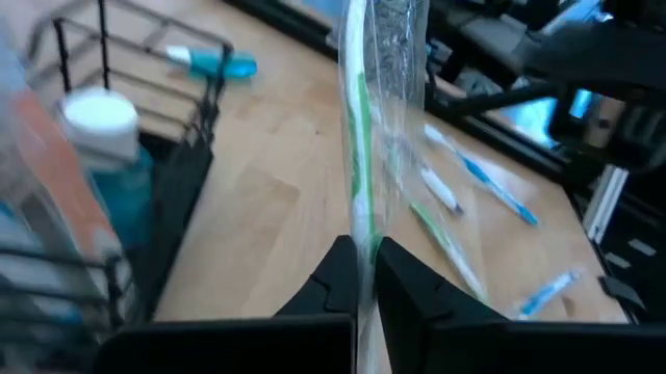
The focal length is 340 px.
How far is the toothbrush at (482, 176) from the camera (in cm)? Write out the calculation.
Real size ≈ 18.0 cm
Edges: (425, 127), (537, 223)
Size in pixels = √((537 - 425)² + (223 - 127)²) = 148 px
Depth = focal length · real size / size in pixels = 340 · 18.0 / 148 = 41.4 cm
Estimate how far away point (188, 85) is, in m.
0.315
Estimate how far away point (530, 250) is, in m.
0.364
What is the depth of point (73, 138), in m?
0.112
